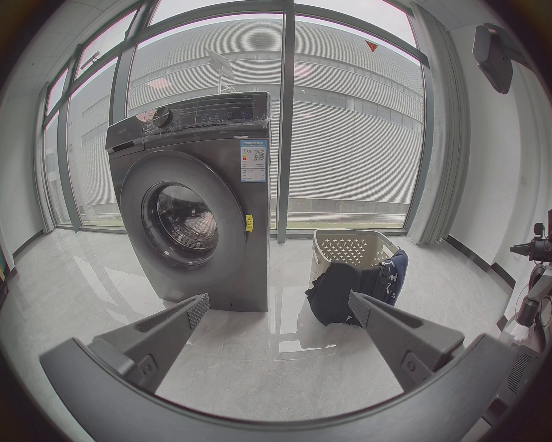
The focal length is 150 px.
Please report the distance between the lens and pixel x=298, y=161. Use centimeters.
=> It's about 110.5 centimeters away.
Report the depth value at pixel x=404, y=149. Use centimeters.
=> About 107.3 centimeters.
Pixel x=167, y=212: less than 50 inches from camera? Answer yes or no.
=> Yes
